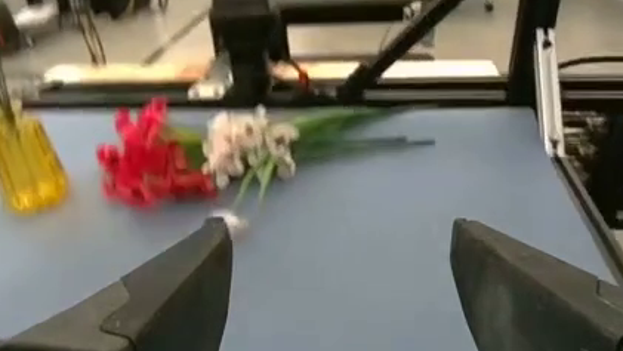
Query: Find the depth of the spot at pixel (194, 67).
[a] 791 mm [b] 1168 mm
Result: [a] 791 mm
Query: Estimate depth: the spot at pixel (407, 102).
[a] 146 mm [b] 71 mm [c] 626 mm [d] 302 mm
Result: [c] 626 mm
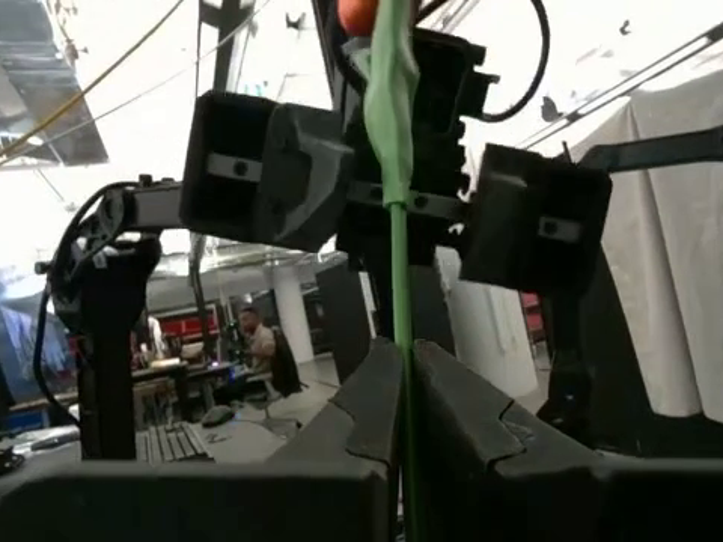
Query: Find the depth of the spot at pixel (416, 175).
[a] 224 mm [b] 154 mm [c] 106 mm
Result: [a] 224 mm
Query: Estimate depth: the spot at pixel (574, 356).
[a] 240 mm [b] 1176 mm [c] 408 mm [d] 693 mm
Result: [d] 693 mm
